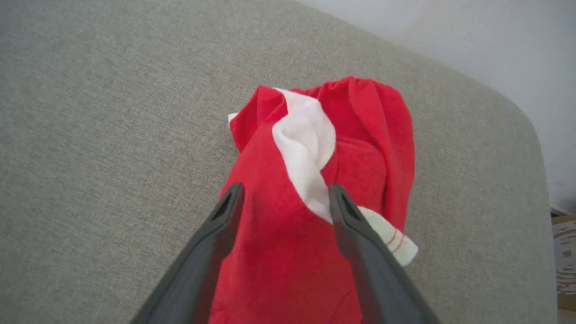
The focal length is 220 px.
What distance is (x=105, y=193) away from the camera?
6.31 inches

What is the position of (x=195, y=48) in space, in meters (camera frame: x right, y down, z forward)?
(-0.092, -0.130, 0.219)

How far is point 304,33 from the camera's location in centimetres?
26.4

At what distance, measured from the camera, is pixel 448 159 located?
239mm

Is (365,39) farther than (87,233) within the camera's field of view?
Yes

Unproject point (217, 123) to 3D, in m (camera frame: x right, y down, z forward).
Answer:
(-0.063, -0.049, 0.195)

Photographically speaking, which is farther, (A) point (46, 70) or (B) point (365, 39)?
(B) point (365, 39)

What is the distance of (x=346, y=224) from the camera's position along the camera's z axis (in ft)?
0.28

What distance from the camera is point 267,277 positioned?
12.6 cm

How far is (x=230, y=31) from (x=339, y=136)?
184mm

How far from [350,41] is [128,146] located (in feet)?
0.90

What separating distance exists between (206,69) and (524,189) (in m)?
0.38

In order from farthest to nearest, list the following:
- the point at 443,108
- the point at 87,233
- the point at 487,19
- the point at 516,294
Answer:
the point at 487,19
the point at 443,108
the point at 516,294
the point at 87,233

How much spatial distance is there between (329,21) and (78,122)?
29.5 cm

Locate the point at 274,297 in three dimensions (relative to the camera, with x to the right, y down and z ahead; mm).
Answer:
(-8, 69, 128)

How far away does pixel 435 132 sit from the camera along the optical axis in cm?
25.0

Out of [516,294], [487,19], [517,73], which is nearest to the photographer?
[516,294]

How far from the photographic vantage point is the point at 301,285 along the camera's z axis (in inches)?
5.13

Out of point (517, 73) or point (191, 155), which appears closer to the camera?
point (191, 155)

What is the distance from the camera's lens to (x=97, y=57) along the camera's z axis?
0.631 ft

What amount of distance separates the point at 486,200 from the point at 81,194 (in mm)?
371

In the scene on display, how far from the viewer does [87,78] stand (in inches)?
7.24

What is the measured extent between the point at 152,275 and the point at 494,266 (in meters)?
0.30
